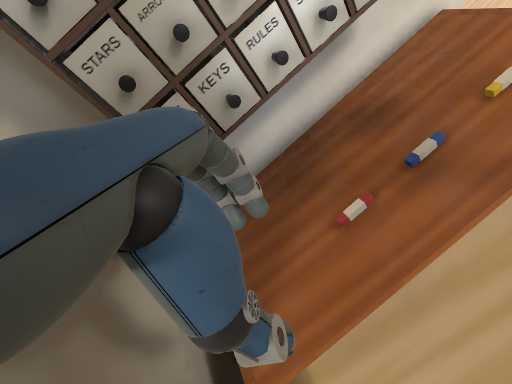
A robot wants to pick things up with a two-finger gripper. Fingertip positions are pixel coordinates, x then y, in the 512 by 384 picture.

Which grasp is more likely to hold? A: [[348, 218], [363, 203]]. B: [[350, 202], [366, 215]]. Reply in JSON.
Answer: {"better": "B", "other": "too_narrow"}

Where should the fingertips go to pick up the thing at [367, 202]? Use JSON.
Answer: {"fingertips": [[336, 229], [375, 192]]}

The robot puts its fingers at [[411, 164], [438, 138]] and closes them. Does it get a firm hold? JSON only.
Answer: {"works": false, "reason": "too_narrow"}

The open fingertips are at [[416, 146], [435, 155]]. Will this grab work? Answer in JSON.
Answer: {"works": true}

